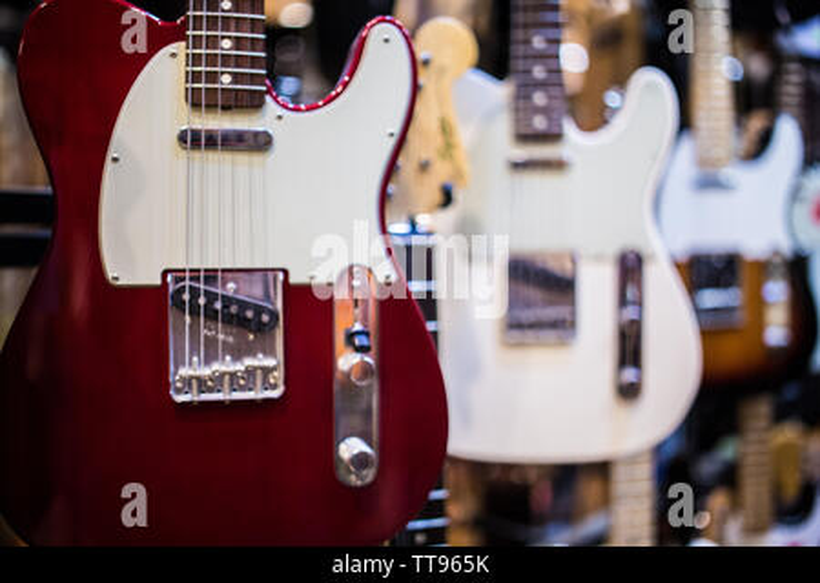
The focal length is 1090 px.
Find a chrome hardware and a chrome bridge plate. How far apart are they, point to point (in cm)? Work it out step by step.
Chrome hardware: at (356, 378), depth ≈ 84.8 cm
Chrome bridge plate: at (226, 336), depth ≈ 84.4 cm
Gap across the image ≈ 10.5 cm
Depth gap = 84.8 - 84.4 = 0.4 cm
Straight-line distance = √(gap across the image² + depth gap²) = √(10.5² + 0.4²) = 10.5 cm
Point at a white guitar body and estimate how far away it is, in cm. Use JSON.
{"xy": [596, 237], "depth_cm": 100.4}
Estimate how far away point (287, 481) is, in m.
0.846
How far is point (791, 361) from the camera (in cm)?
117.5
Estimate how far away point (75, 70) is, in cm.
81.4
